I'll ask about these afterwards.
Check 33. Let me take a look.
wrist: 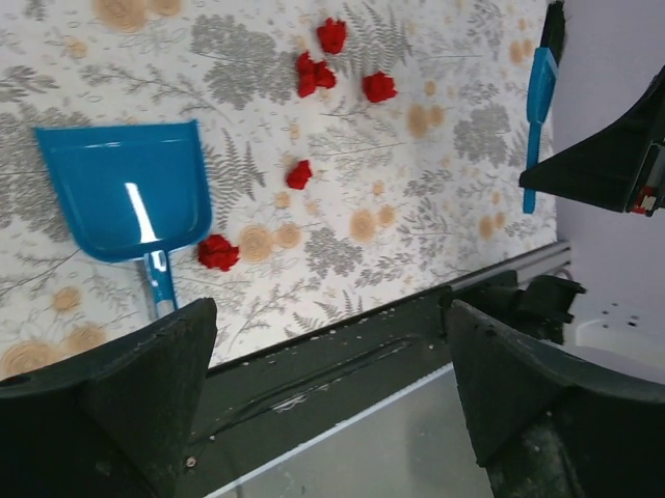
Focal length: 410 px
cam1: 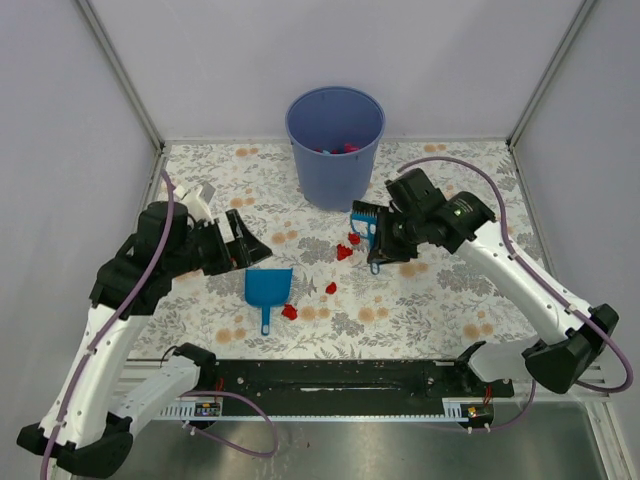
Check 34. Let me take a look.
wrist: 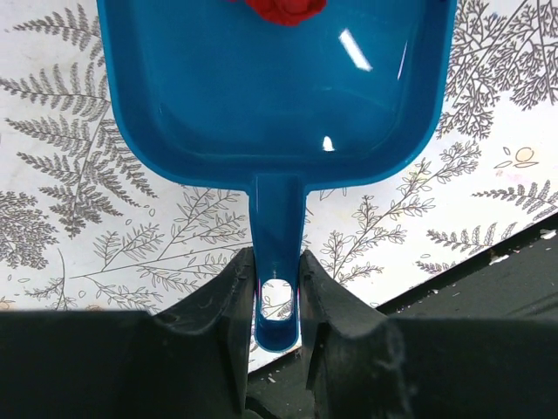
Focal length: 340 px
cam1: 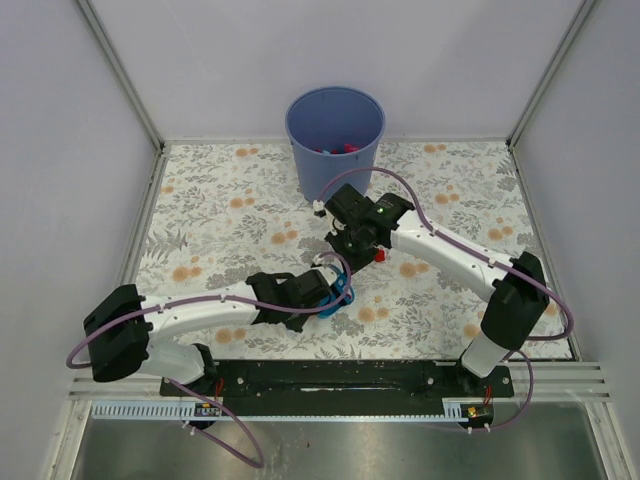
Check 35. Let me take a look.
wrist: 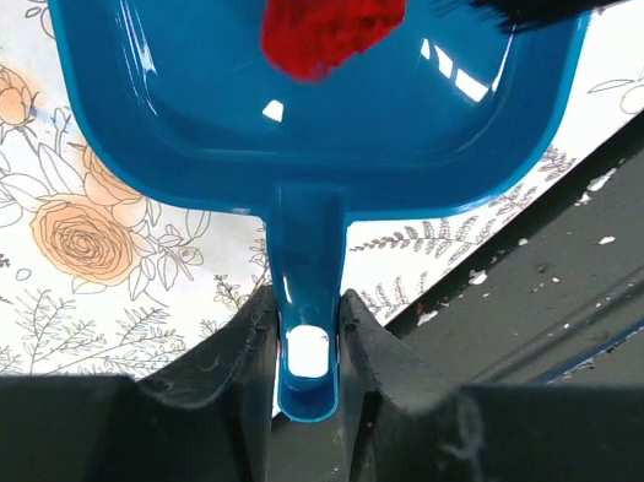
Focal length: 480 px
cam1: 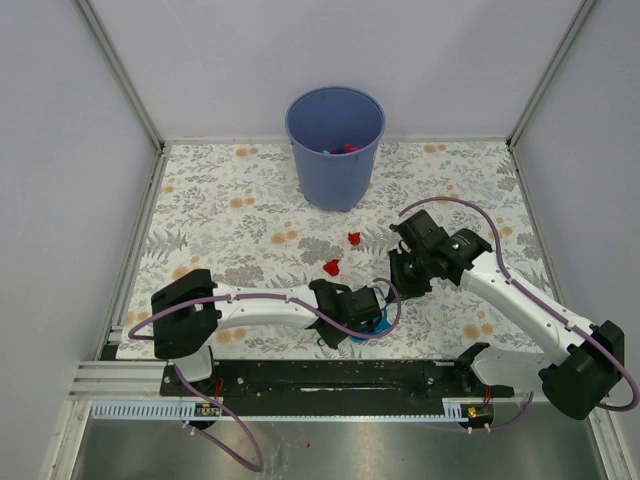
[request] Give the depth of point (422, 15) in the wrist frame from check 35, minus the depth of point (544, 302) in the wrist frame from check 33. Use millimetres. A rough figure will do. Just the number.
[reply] -411
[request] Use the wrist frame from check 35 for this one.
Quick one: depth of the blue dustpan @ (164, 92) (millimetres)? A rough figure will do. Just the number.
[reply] 134
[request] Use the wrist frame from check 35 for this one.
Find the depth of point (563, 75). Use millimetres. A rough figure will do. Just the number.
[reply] 107
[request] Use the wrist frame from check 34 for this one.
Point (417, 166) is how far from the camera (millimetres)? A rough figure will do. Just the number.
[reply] 165
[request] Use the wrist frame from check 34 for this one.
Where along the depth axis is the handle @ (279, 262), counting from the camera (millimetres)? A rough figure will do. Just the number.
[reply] 139
